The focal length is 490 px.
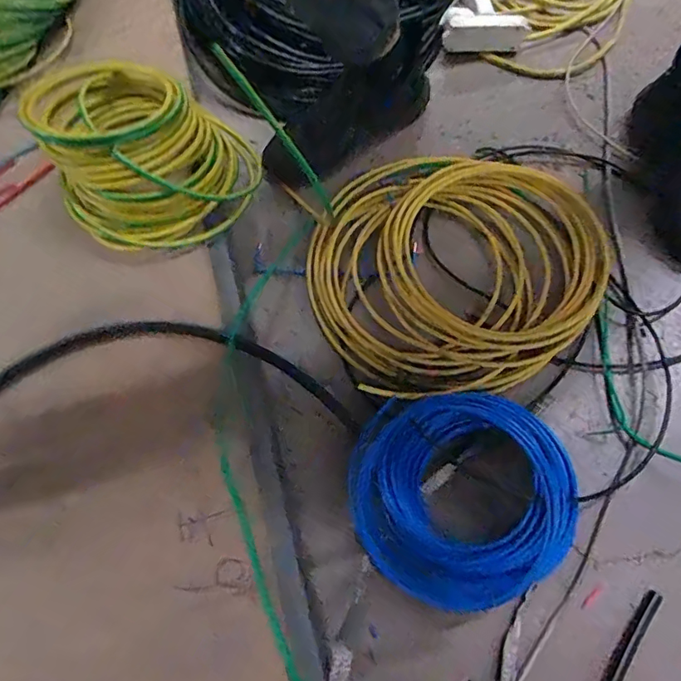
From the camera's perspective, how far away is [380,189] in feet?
2.197

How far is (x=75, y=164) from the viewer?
0.537 meters

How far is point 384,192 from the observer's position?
2.185ft

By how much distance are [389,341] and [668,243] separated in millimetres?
374

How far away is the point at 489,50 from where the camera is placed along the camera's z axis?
76.8 centimetres

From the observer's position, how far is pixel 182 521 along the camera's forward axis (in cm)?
44.6

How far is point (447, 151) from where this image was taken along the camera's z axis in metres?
0.734

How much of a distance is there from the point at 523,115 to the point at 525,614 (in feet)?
2.201

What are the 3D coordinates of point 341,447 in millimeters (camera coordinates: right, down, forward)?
(1, 122, 557)

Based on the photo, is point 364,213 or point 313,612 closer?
point 313,612

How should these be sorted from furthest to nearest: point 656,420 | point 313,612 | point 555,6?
point 555,6 → point 656,420 → point 313,612

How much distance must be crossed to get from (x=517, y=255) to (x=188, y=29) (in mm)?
657

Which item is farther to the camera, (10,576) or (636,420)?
(636,420)

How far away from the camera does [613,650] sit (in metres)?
0.450

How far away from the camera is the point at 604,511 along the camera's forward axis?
502mm

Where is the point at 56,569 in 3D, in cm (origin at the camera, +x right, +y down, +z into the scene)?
(-26.3, 21.3, 45.2)

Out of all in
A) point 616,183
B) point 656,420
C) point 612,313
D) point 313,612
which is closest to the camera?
point 313,612

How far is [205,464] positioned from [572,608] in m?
0.382

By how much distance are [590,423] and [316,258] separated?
38.2 cm

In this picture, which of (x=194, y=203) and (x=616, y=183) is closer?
(x=194, y=203)

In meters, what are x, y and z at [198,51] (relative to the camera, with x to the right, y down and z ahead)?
(-0.236, -0.478, 0.806)

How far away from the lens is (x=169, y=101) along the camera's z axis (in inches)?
21.11

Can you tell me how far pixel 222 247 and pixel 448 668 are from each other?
49.5cm
